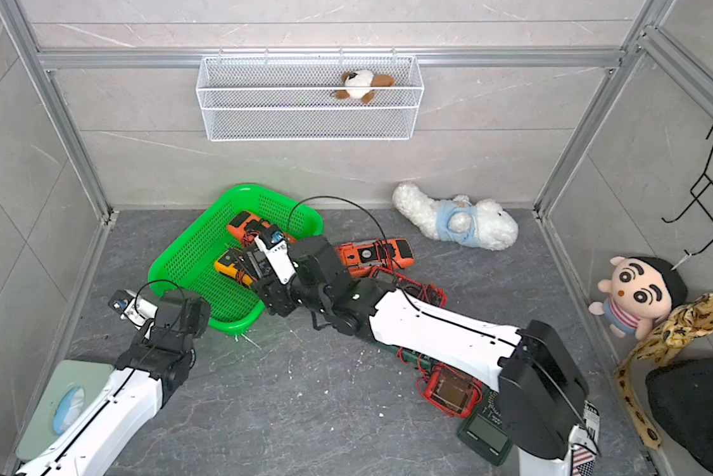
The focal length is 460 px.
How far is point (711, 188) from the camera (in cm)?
76.1
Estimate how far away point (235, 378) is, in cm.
92.9
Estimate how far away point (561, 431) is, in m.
0.490
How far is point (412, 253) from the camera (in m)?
1.101
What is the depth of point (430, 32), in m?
0.910
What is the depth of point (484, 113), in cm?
105.1
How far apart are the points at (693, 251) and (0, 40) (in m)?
1.279
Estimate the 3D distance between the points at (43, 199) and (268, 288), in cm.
59.3
